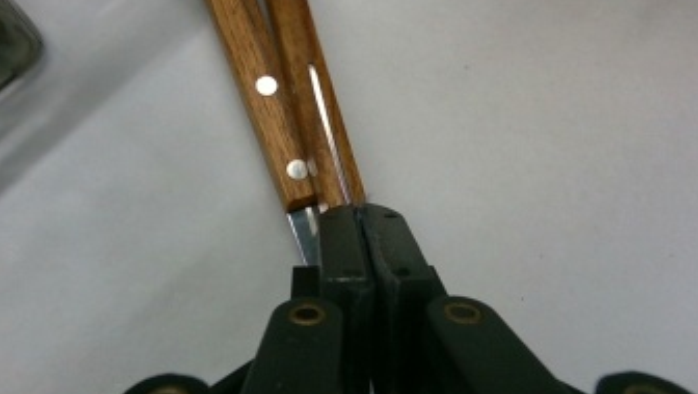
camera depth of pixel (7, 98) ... 12.7 centimeters
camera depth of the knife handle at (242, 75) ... 12.9 centimeters
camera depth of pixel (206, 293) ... 11.9 centimeters
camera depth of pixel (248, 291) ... 12.0 centimeters
